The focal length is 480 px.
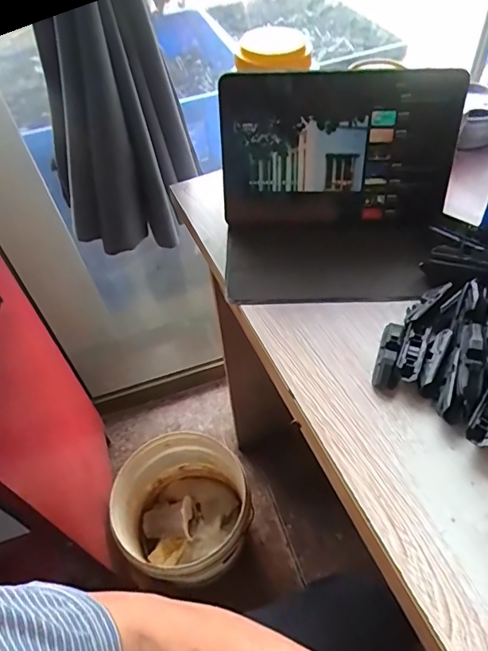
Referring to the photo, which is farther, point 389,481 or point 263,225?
point 263,225

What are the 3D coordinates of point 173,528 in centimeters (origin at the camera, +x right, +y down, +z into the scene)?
(-15.2, 43.8, 102.8)

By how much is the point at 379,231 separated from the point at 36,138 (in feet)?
2.51

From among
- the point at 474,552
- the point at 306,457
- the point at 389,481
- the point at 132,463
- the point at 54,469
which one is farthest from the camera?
the point at 54,469

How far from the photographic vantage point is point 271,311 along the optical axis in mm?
516

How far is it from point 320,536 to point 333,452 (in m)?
0.74

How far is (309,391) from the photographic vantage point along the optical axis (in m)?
0.44

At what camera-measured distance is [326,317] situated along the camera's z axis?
498mm

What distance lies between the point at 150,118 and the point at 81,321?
76.9 cm

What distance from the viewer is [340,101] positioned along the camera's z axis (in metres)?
0.50

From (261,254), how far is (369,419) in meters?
0.25

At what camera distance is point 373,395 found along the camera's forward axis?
43.6cm

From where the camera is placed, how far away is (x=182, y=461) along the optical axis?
3.455ft

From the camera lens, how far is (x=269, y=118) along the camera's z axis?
1.715 ft

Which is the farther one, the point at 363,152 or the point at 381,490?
the point at 363,152

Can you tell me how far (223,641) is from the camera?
0.30 m

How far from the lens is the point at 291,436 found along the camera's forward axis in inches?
43.27

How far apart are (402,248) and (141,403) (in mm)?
900

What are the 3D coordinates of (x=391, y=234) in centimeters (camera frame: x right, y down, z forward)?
(17.5, -10.8, 56.7)

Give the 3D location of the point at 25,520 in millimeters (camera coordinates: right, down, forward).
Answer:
(-262, 235, 574)

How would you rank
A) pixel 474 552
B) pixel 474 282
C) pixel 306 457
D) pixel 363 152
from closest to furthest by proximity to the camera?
1. pixel 474 552
2. pixel 474 282
3. pixel 363 152
4. pixel 306 457

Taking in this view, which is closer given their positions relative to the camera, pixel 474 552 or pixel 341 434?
pixel 474 552

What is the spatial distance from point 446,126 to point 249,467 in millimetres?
894
